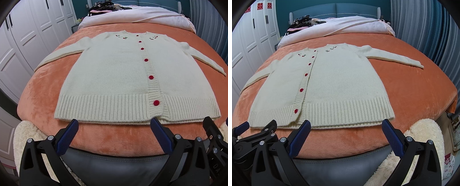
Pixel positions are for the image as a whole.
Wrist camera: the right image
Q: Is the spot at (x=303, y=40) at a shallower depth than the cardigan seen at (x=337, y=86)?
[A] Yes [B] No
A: [B]
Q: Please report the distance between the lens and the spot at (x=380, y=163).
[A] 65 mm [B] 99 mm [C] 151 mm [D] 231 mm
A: [C]
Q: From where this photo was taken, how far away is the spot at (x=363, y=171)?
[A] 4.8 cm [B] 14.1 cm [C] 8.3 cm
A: [B]
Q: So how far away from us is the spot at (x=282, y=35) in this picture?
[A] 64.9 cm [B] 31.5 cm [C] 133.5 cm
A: [C]
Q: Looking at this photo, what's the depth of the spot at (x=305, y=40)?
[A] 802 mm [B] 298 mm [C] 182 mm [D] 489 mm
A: [A]
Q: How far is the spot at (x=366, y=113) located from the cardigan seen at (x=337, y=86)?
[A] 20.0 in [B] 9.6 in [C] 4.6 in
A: [C]
